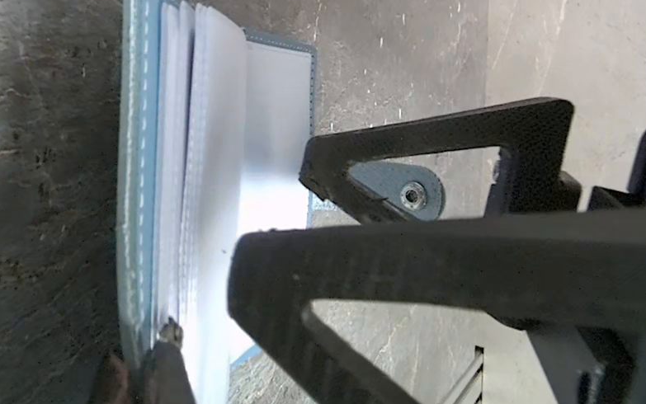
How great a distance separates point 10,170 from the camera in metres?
0.10

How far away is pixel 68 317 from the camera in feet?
0.41

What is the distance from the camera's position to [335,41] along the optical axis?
0.876 feet

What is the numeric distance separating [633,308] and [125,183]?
0.07 m

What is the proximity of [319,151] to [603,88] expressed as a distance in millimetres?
634

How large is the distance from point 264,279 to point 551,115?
4.80 inches

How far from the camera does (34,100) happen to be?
105 millimetres

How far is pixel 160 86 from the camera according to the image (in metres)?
0.09

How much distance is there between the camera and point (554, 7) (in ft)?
2.47

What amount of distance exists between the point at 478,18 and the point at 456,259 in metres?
0.60

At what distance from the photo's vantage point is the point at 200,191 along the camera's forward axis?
12.3cm

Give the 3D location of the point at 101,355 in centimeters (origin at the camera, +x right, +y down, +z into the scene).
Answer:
(-5.4, 3.6, 13.7)

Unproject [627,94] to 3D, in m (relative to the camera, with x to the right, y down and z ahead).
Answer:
(0.318, -0.121, 0.738)

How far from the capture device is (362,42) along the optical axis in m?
0.30

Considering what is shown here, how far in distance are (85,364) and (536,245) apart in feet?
0.32

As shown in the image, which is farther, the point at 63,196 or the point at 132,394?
the point at 63,196

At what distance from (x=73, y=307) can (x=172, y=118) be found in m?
0.06

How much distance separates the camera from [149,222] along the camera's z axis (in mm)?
90

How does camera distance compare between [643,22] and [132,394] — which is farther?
[643,22]

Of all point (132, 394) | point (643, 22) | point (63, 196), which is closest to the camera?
point (132, 394)

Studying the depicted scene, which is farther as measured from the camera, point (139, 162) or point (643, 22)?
point (643, 22)

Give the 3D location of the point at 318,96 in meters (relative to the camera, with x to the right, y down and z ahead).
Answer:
(-0.003, -0.044, 0.253)

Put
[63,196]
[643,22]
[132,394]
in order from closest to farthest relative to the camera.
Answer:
[132,394] < [63,196] < [643,22]
